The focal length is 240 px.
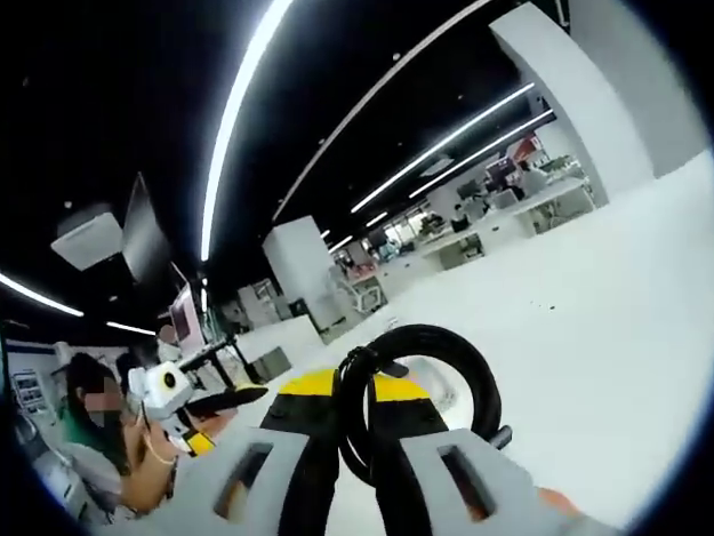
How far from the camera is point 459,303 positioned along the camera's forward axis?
55.6 cm

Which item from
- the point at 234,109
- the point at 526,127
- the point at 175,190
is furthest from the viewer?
the point at 526,127

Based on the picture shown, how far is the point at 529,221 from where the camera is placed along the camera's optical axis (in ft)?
6.24

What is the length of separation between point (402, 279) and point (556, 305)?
2686mm

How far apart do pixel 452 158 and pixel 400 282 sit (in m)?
3.44

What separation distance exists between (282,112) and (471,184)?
400.0 cm

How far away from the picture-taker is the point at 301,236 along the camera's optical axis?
4957 mm

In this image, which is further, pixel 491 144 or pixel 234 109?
pixel 491 144

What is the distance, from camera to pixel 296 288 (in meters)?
4.70

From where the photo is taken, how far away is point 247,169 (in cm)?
292.2

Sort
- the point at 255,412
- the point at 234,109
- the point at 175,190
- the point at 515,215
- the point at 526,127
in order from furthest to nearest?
the point at 526,127, the point at 175,190, the point at 515,215, the point at 234,109, the point at 255,412

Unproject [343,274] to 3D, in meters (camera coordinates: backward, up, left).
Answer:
(-3.942, -0.111, 0.224)

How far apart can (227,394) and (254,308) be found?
549.0 centimetres

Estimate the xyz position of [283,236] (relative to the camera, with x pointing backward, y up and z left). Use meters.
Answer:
(-4.791, 0.659, 1.506)

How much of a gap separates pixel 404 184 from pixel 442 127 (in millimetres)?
1704

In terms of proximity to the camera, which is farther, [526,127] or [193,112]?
[526,127]

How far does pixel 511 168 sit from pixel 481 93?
1747mm

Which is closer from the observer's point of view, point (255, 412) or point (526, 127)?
point (255, 412)

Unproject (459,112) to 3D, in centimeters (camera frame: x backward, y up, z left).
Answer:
(-334.7, 275.4, -183.2)

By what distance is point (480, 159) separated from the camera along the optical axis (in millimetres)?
4367

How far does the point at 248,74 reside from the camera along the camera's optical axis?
1.19 meters

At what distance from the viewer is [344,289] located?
3.69 metres

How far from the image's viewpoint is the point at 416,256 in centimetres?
279.1
